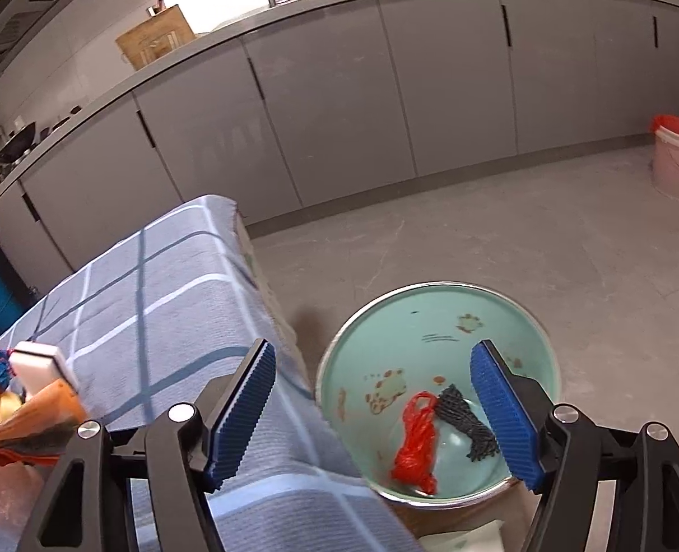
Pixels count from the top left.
Pixel column 222, row 176 has a depth from the camera of 114.0 cm.
Checking pixel column 545, row 270 against pixel column 441, row 121, the one with less depth is pixel column 545, row 270.
Taking depth into account, pixel column 437, row 86 and pixel column 157, row 367 are 109.2 cm apart.
As for pixel column 440, row 175 and pixel column 498, row 255, the farther away is pixel column 440, row 175.
The picture puts pixel column 437, row 86 at a depth of 96.3 cm.
